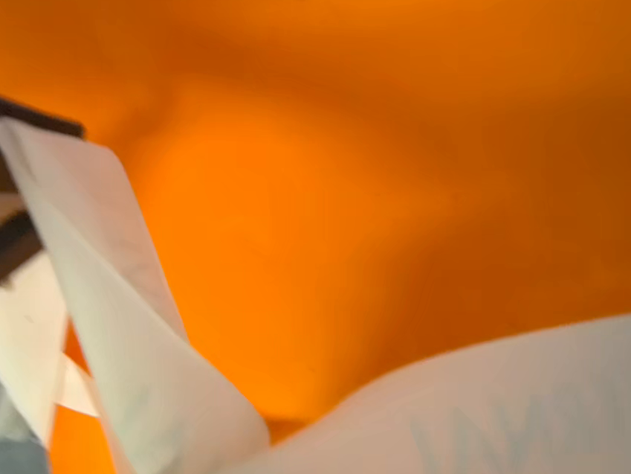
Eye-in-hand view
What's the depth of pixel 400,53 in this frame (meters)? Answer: 0.120 m
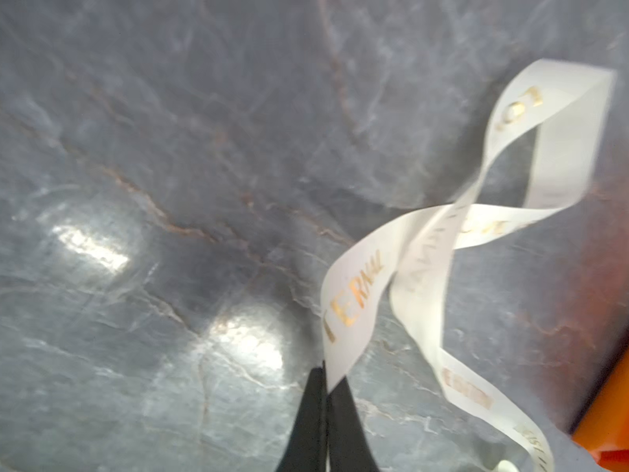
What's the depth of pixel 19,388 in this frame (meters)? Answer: 0.089 m
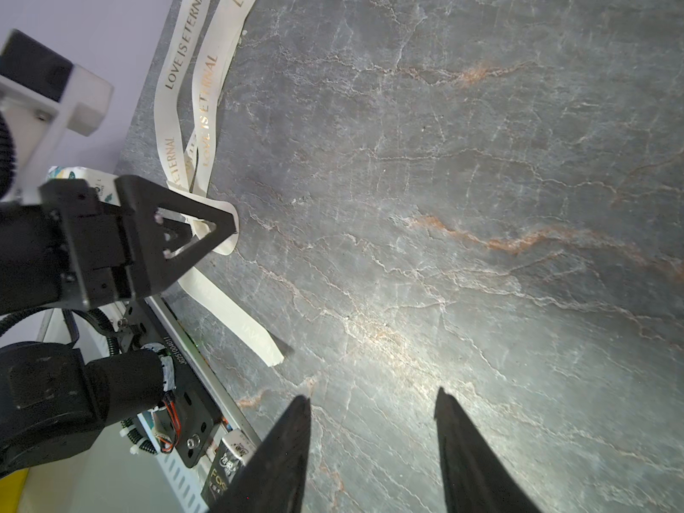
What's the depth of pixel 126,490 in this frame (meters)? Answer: 0.400 m
